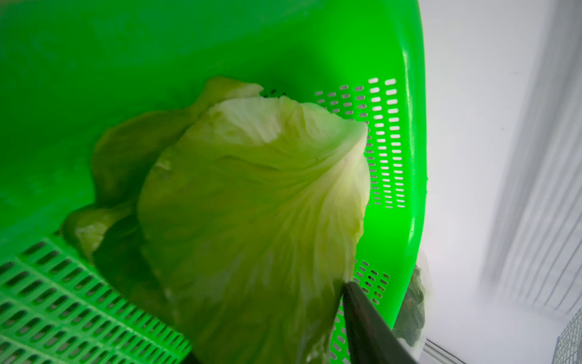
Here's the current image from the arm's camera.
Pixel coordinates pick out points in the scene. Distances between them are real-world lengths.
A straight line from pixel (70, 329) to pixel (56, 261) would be 36mm long.
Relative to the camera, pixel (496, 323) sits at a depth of 474mm.
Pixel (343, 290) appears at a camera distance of 91mm.
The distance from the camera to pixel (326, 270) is 79mm.
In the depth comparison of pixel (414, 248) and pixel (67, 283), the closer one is pixel (67, 283).
